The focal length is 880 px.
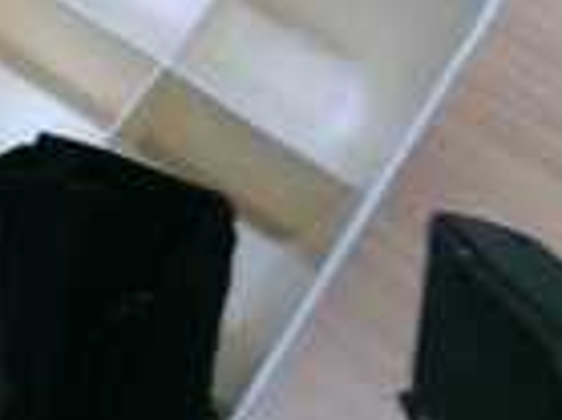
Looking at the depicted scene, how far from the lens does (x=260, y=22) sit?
288 millimetres

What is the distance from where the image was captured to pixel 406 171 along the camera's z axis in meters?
0.28

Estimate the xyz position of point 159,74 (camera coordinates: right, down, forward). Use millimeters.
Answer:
(-32, -35, 224)

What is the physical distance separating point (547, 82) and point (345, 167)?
7.9cm

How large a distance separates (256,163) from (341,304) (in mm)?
53

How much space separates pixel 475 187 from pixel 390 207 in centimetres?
2.9

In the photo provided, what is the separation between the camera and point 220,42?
0.28m

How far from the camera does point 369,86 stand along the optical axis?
0.29 metres

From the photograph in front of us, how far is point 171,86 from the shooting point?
23.2cm

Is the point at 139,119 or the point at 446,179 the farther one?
the point at 446,179

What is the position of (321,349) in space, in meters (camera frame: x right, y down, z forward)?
(0.011, 0.041, 0.261)

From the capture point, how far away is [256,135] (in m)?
0.23

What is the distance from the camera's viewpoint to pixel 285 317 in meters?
0.24

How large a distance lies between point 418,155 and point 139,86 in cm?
9.5

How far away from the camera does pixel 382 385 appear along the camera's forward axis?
262mm
